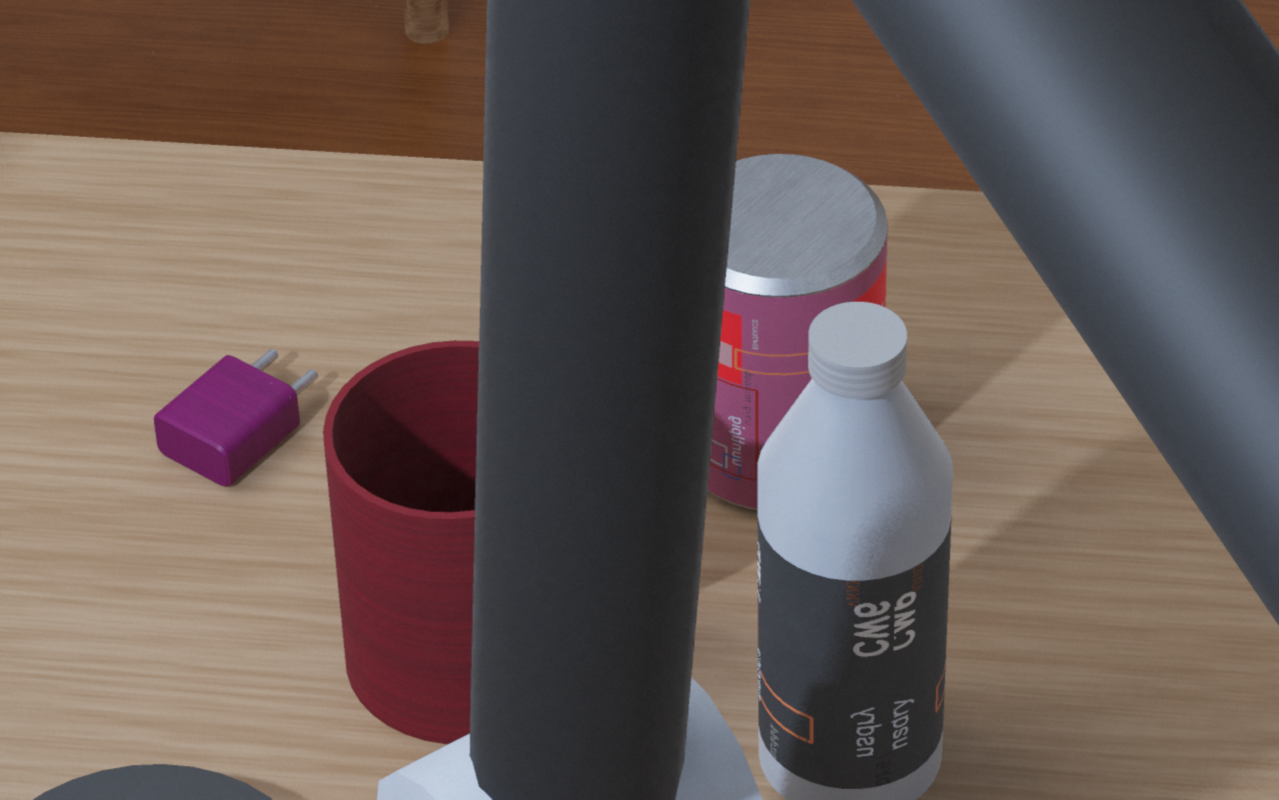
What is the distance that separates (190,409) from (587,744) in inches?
15.71

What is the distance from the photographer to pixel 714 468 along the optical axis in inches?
58.82

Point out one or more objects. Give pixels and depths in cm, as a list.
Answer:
- plug [230,418]: 151.4 cm

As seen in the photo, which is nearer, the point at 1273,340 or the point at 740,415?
the point at 1273,340

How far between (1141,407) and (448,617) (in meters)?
0.62

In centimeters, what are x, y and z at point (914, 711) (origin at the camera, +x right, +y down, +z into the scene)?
(8.9, 10.1, 137.1)

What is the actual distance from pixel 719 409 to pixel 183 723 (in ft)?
0.70

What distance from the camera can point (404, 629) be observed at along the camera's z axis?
1.39m

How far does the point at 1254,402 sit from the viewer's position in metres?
0.76

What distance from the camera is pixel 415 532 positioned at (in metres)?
1.36

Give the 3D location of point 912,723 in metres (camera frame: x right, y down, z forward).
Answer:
(0.089, 0.105, 1.374)

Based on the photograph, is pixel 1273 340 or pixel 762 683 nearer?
pixel 1273 340

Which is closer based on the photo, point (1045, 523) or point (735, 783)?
point (735, 783)

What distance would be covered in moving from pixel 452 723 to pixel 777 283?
0.18 metres

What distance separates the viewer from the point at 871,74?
8.762 feet

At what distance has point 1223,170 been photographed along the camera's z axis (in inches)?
30.25

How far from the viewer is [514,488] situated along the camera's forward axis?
108.9cm

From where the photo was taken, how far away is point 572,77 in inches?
38.25
